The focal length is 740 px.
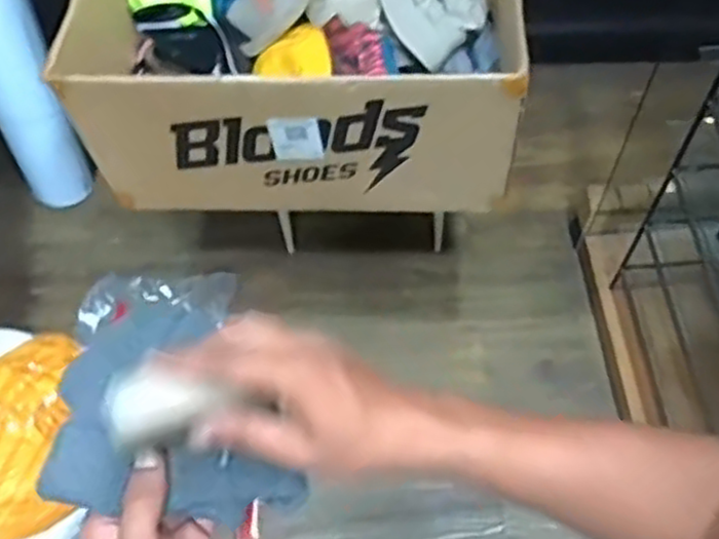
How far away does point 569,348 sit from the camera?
1687 mm

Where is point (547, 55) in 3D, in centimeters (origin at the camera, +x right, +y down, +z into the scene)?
(54.5, -61.7, 207.2)

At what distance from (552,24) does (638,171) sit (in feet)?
1.90

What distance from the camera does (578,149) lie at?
73.82 inches

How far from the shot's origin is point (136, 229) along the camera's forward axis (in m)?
1.85

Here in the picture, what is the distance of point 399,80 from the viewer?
103.7 cm

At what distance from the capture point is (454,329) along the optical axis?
5.420 feet

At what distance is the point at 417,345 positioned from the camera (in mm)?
1633

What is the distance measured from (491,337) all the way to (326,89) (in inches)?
30.64

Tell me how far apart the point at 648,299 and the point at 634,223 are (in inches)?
6.52

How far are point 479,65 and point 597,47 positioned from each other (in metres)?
0.85

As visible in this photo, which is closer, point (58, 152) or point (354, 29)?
point (354, 29)

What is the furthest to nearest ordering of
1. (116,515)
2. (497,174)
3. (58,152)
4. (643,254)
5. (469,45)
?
(58,152), (643,254), (469,45), (497,174), (116,515)

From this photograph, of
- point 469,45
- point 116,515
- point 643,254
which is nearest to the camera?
point 116,515

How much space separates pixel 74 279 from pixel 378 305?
2.409 ft

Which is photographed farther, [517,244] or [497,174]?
[517,244]

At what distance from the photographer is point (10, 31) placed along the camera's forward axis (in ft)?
4.85

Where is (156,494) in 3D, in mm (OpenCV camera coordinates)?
(-113, 125, 432)

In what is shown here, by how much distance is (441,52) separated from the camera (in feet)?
4.16

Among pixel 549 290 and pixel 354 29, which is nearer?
pixel 354 29

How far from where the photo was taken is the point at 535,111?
1.89 metres

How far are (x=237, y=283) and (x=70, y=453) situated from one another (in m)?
1.21

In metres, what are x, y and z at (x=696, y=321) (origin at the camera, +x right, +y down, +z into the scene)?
(0.658, 0.100, 1.417)
